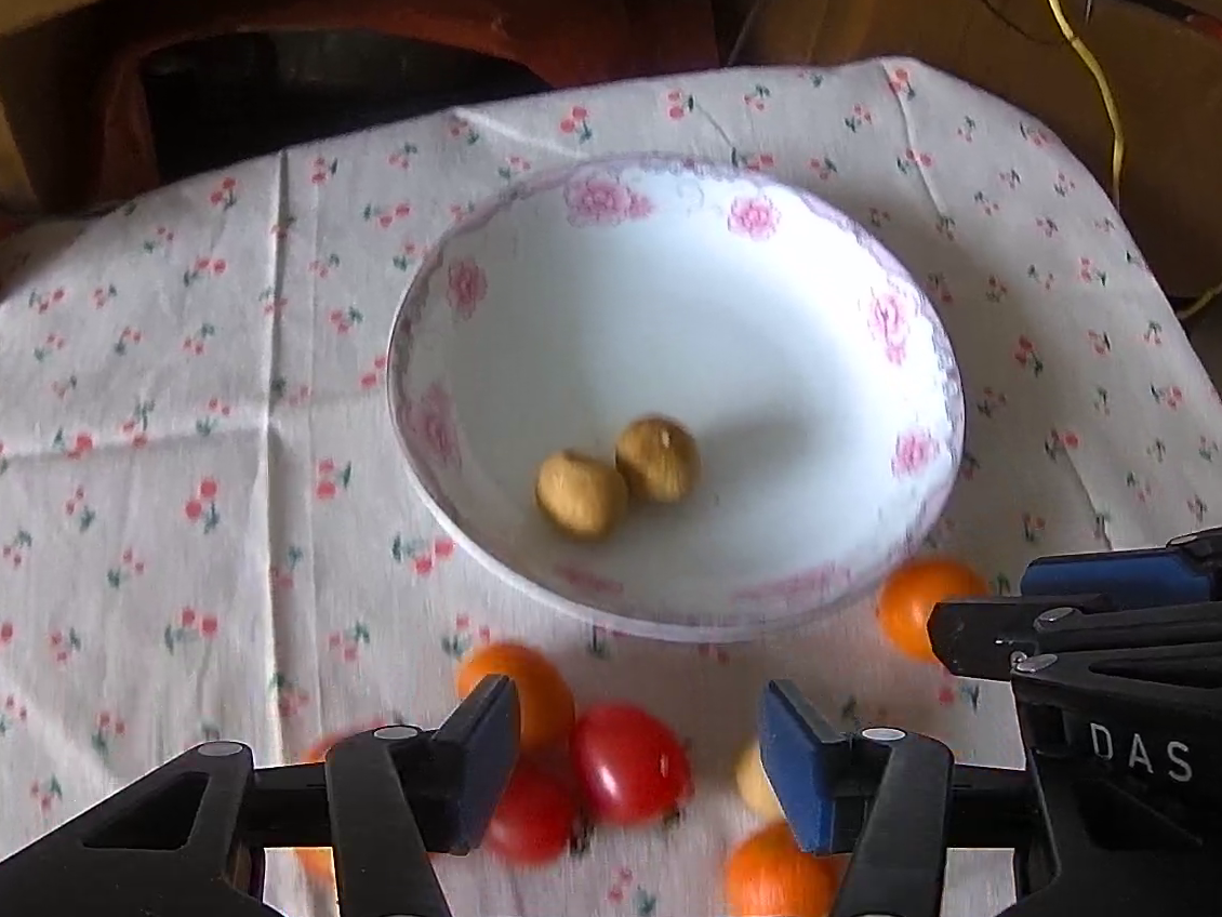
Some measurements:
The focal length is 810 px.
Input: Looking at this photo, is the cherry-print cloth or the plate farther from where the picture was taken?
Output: plate
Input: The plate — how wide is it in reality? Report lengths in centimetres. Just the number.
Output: 18.2
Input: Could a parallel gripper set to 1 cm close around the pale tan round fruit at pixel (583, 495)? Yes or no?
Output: No
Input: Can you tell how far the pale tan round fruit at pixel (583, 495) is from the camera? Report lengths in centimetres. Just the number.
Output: 22.9
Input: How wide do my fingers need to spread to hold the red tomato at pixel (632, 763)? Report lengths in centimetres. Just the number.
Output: 2.8
